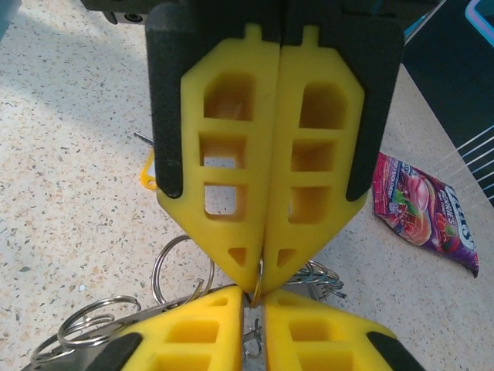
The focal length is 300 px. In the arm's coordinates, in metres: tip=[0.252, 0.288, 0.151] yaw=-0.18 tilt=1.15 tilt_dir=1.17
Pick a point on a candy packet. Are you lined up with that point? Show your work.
Candy packet: at (419, 206)
Where the gripper would land if lowered straight down: (252, 301)
Gap right in the picture ~ 0.281 m
Gap up in the picture ~ 0.172 m
Picture right, in the arm's axes = (cos(yaw), sin(yaw)) = (cos(-0.18), sin(-0.18)) = (0.984, -0.179)
Picture up, in the arm's axes = (-sin(yaw), cos(yaw)) = (0.179, 0.984)
Move = gap right * picture right + gap up * picture up = 0.281 * (0.984, -0.179) + 0.172 * (0.179, 0.984) = (0.307, 0.119) m
Goal = tip + move = (0.252, 0.288) + (0.307, 0.119) = (0.559, 0.407) m
Length of the move = sqrt(0.307**2 + 0.119**2) = 0.329 m
Lined up (within 0.02 m)? 0.329 >= 0.02, so no
